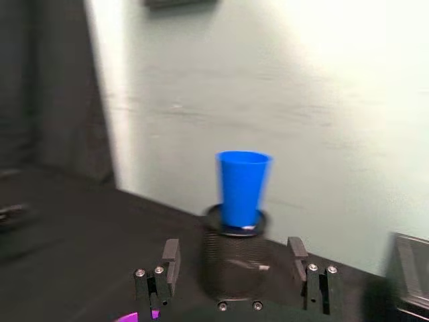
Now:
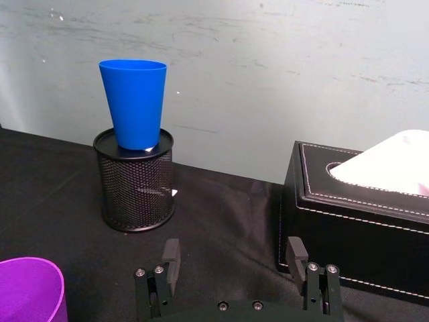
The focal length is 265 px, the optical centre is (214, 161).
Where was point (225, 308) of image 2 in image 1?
on the gripper
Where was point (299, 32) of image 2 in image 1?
[394, 118]
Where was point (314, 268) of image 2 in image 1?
on the gripper
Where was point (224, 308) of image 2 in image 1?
on the gripper
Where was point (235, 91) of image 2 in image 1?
[324, 170]
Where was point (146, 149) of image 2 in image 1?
[243, 227]
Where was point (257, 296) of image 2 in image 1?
out of view
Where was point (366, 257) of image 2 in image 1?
out of view
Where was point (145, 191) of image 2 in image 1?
[239, 265]
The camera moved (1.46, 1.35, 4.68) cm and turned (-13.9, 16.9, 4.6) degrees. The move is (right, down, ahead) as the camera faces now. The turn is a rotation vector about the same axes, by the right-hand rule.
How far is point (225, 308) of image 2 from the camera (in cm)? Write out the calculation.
In image 1: it moves with the camera, so can't triangulate
Depth ≈ 10.2 cm
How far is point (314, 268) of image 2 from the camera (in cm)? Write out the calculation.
In image 1: it moves with the camera, so can't triangulate
Depth ≈ 13.5 cm
